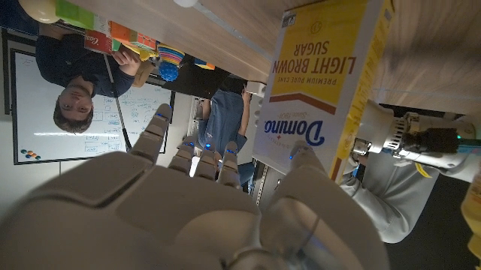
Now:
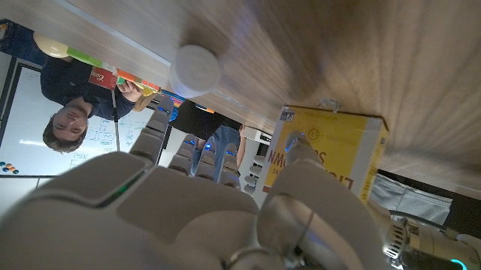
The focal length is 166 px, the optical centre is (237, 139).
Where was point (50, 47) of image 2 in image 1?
[38, 11]
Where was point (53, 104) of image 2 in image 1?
[55, 87]
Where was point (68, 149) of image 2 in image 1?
[79, 129]
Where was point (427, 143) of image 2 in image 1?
[434, 19]
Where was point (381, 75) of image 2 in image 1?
out of view
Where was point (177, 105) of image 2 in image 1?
[176, 63]
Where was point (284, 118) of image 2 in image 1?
[286, 24]
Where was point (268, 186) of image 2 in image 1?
[274, 95]
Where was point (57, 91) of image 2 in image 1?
[56, 72]
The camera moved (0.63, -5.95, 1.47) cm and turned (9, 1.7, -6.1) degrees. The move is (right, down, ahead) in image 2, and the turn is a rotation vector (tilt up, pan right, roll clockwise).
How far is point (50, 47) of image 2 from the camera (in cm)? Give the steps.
In image 1: (38, 11)
Lens distortion: small, but non-square pixels can throw off triangulation
Depth ≈ 41.8 cm
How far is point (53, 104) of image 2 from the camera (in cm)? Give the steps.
In image 1: (55, 87)
Lens distortion: small
Without the rotation = (55, 87) rotated by (-9, -1.7, 6.1) degrees = (58, 95)
Parallax in y = 95 - 104 = -9 px, too small to triangulate
Depth ≈ 129.6 cm
